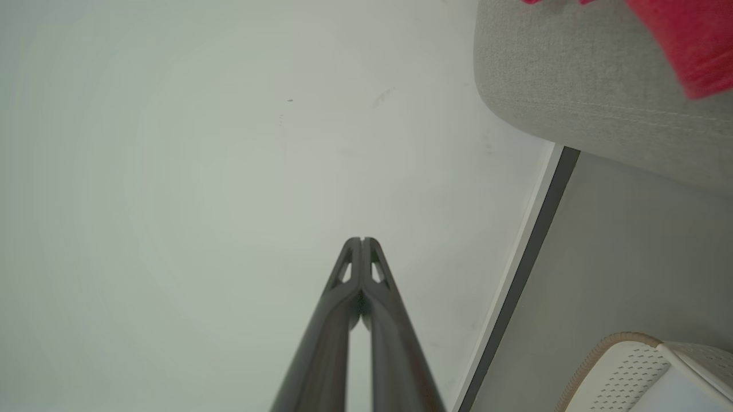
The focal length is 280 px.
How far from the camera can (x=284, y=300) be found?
0.69m

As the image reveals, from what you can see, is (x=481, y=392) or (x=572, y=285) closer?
(x=572, y=285)

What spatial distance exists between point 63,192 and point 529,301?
1.08m

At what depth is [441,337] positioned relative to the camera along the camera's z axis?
0.77 metres

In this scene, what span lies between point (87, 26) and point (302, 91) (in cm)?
36.7

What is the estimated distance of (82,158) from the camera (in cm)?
51.9

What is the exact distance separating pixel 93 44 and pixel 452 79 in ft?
2.04

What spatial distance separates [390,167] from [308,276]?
316mm

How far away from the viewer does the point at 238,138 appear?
52.4 cm

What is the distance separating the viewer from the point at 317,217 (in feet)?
1.97

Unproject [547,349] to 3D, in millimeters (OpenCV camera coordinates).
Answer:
(429, 280, 631)

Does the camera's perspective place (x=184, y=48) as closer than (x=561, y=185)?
Yes

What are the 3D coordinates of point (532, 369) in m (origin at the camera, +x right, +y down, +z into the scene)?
(0.418, 0.348, 0.671)

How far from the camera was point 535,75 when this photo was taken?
0.24 metres

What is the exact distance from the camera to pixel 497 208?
613mm

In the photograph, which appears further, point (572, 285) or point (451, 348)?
point (451, 348)

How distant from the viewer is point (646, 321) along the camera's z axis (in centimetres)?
42.3

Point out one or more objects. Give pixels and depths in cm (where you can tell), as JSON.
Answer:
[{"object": "clothing", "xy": [696, 39]}, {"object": "seat", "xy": [572, 74], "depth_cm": 20.1}]
